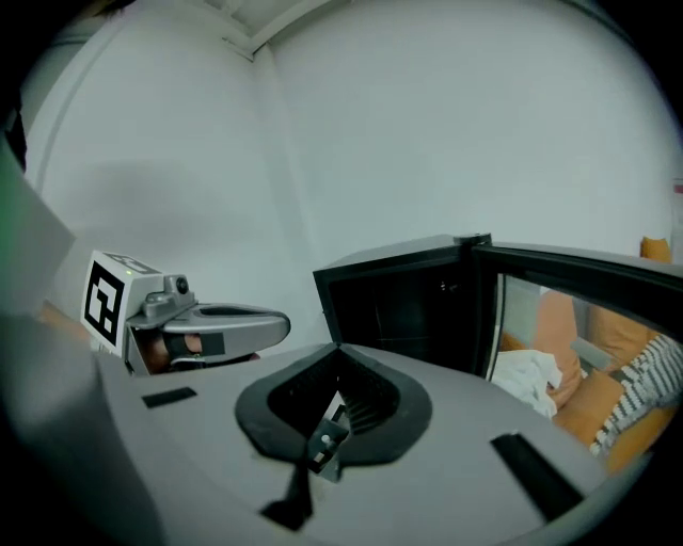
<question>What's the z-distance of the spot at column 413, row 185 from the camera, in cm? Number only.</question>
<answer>54.5</answer>
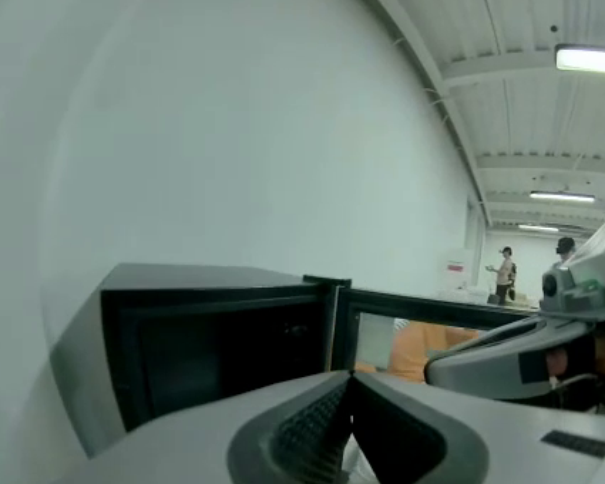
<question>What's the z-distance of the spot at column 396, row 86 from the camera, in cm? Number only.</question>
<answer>122.1</answer>
